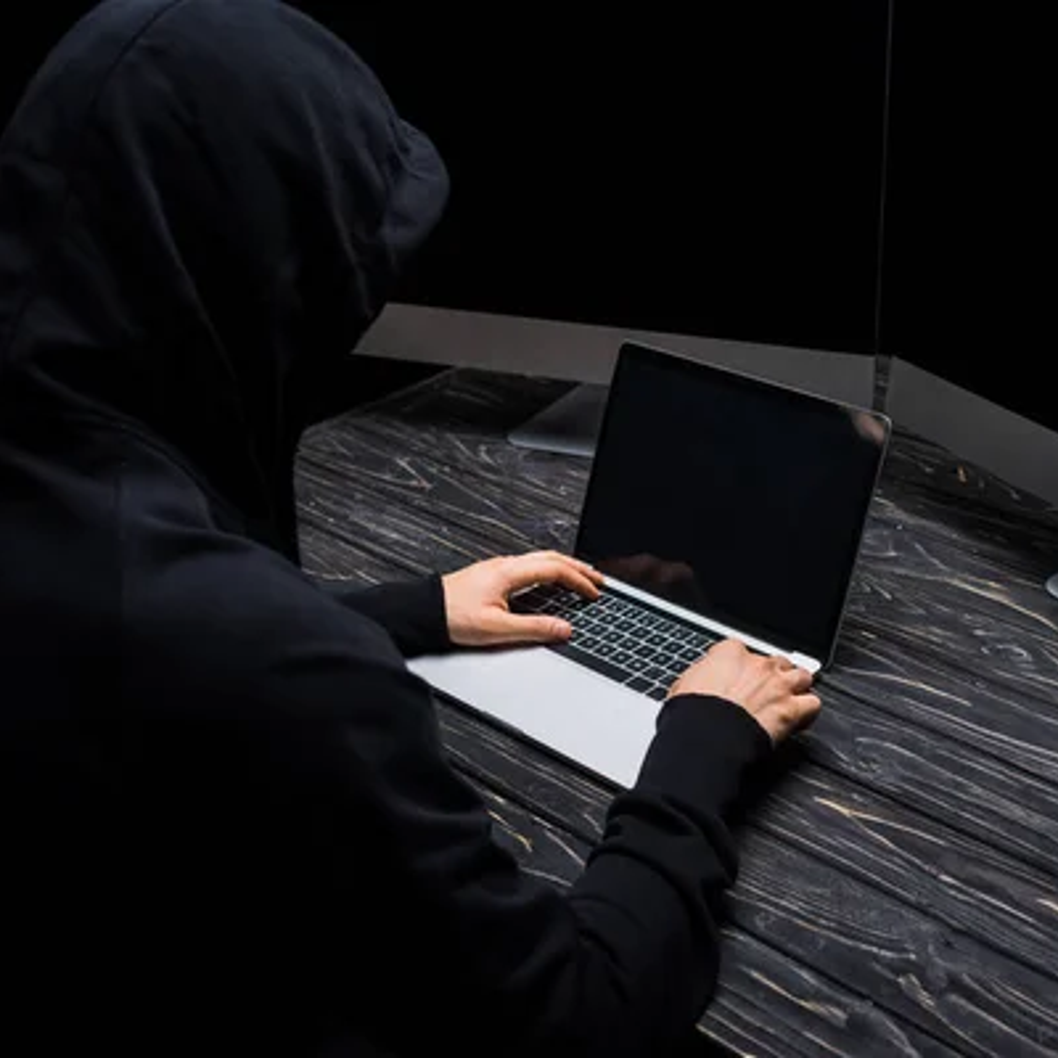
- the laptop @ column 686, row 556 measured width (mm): 281
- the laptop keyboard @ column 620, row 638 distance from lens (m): 1.991
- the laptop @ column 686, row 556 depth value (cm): 204.5
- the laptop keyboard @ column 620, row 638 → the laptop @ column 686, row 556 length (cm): 10.9
